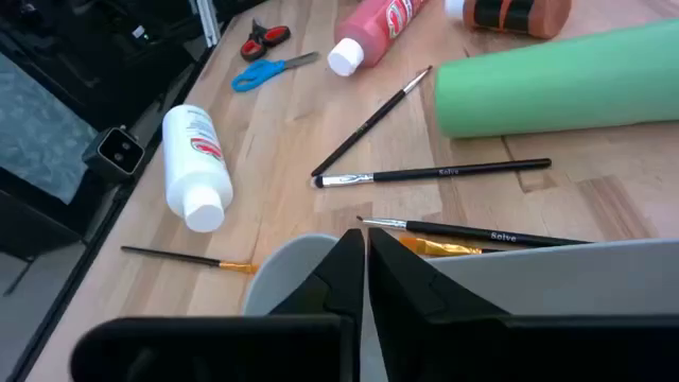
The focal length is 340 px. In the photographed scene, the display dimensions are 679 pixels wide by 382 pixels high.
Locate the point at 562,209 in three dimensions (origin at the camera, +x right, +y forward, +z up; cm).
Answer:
(11.3, 17.3, -0.9)

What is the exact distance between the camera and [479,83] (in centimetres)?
20.8

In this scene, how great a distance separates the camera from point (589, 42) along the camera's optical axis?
18.5cm

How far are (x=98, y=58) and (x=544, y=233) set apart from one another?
0.875m

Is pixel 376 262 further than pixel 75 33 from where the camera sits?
No

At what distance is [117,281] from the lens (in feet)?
0.948

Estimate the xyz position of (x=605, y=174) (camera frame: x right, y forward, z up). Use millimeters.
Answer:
(139, 178, 9)

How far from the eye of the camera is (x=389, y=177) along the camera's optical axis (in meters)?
0.238

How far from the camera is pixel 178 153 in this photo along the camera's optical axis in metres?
0.299

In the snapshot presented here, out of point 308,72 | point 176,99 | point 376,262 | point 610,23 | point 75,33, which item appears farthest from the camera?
point 75,33

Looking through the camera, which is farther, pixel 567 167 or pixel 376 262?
pixel 567 167

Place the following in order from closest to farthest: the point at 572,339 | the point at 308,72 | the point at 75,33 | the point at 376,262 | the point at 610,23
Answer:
the point at 572,339 → the point at 376,262 → the point at 610,23 → the point at 308,72 → the point at 75,33

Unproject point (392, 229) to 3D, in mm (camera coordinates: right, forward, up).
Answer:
(33, 215, -23)

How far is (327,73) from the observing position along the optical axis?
1.238 ft

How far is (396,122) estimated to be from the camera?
27.8cm

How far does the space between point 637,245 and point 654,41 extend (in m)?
0.124

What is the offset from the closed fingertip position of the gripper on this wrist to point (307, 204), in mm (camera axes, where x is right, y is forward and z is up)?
(-35, 152, 9)

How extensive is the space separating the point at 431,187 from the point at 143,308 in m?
0.226

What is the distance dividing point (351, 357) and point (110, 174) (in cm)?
42.5

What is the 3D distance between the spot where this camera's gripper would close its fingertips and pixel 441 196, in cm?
11.8

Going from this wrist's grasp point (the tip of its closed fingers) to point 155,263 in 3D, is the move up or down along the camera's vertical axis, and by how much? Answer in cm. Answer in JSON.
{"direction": "down", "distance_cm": 4.1}

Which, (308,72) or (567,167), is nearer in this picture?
(567,167)

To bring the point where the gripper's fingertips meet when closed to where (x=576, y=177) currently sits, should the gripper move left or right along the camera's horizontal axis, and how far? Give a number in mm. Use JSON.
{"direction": "right", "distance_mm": 116}

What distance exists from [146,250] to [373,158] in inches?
8.22

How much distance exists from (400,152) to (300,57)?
22.6cm

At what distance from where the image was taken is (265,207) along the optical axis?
27.7 cm

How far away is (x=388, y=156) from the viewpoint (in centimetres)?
25.7
